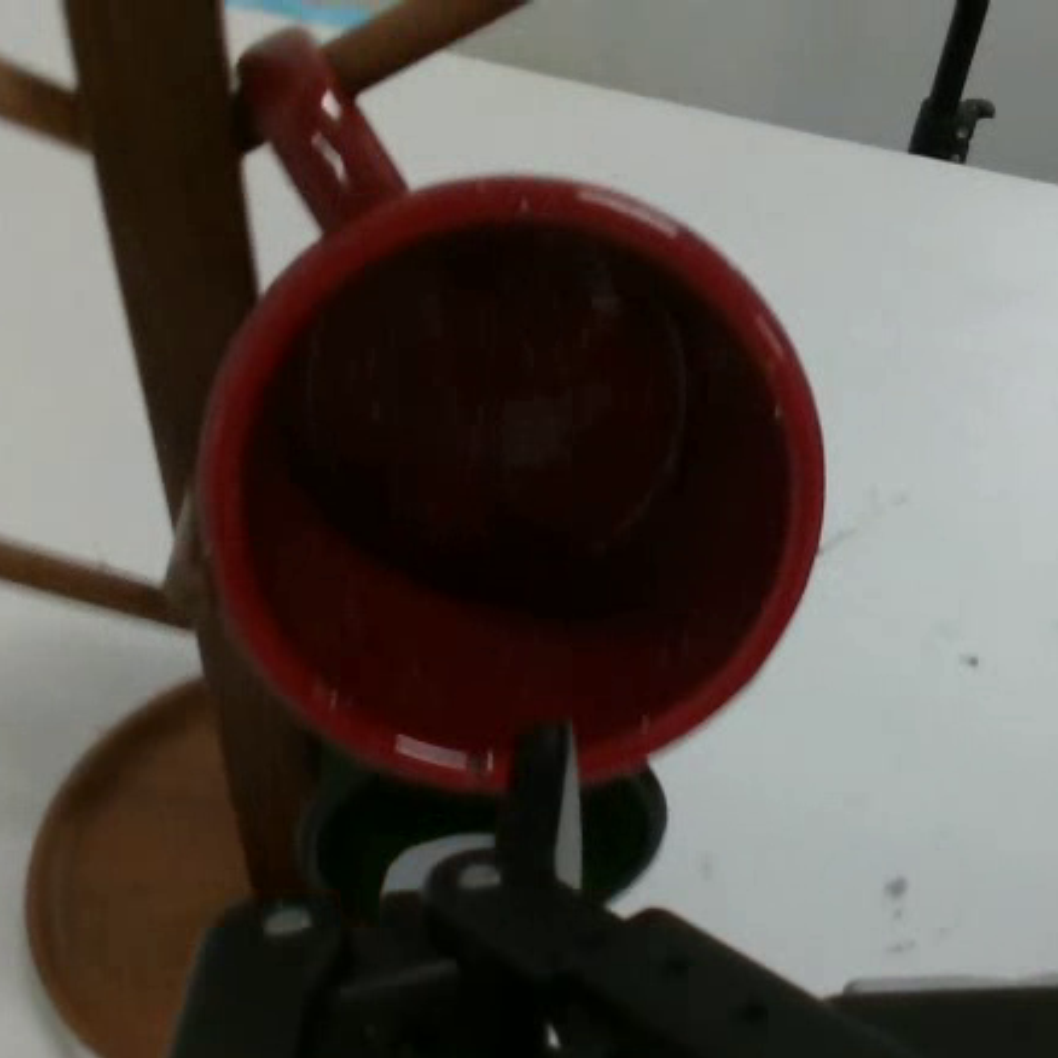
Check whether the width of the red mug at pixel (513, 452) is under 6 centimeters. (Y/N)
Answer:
N.
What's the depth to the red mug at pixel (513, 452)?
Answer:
About 31.4 centimeters.
